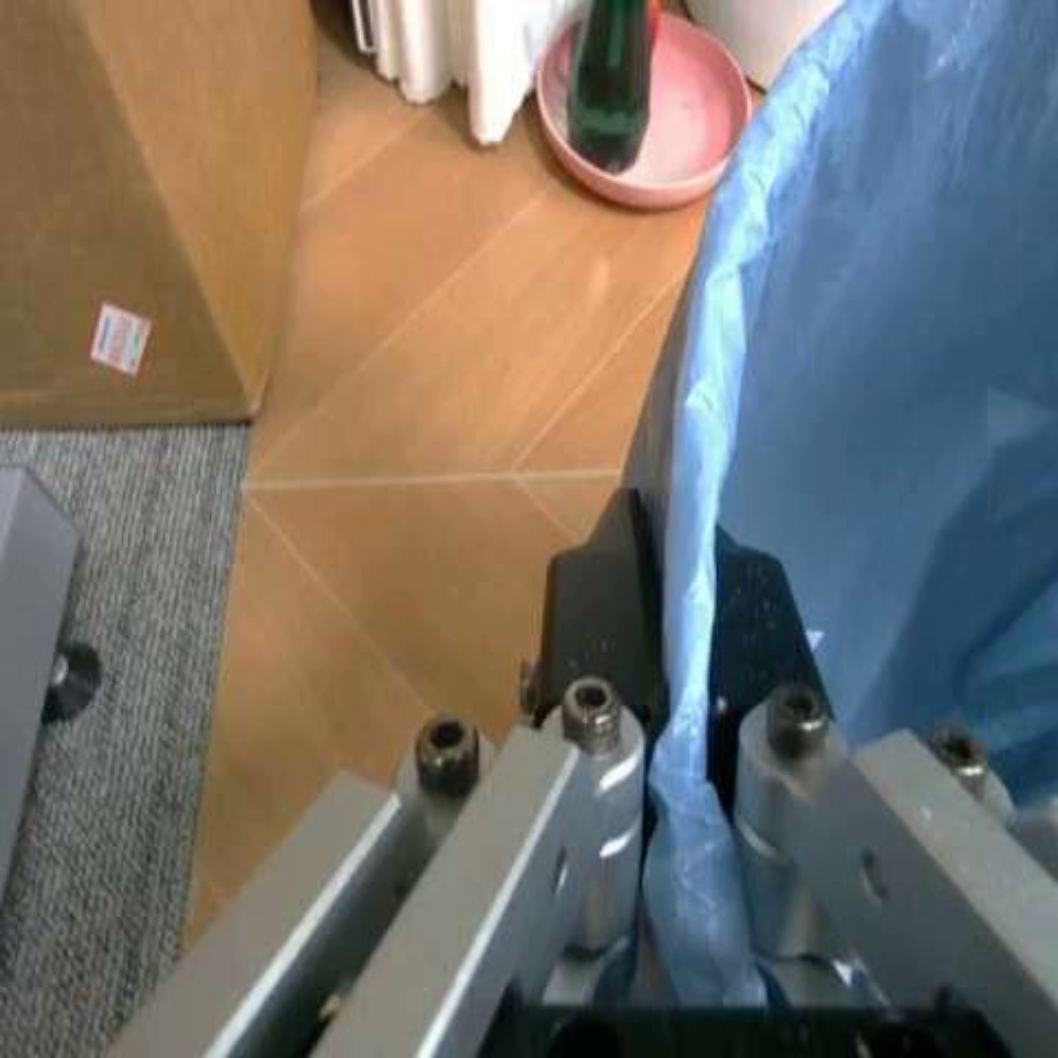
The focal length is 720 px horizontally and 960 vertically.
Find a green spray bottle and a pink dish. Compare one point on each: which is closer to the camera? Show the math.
Green spray bottle: at (613, 69), depth ≈ 62.7 cm
Pink dish: at (655, 135), depth ≈ 69.9 cm
Comparison: 62.7 < 69.9
Closer: green spray bottle
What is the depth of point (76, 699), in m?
0.457
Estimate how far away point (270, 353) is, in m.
0.560
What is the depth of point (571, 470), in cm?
56.0
